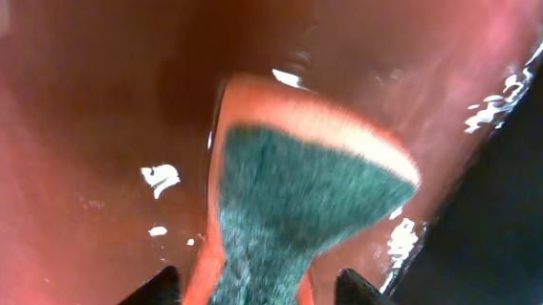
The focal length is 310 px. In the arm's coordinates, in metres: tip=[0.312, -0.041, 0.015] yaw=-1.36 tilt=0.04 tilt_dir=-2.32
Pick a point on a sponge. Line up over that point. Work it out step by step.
Sponge: at (306, 192)
Where the gripper would land: (257, 282)
Gap right in the image ~ 0.011 m
Gap up in the image ~ 0.034 m
Image right, in the arm's axes = (cos(yaw), sin(yaw)) = (cos(-1.36), sin(-1.36)) = (0.209, -0.978)
Image up, in the arm's axes = (-sin(yaw), cos(yaw)) = (0.978, 0.209)
Move = gap right * image right + gap up * image up = 0.011 * (0.209, -0.978) + 0.034 * (0.978, 0.209) = (0.036, -0.004) m
New position = tip + move = (0.312, -0.041) + (0.036, -0.004) = (0.348, -0.045) m
Distance to move = sqrt(0.036**2 + (-0.004)**2) = 0.036 m
Already lined up (within 0.02 m)? 0.036 >= 0.02, so no
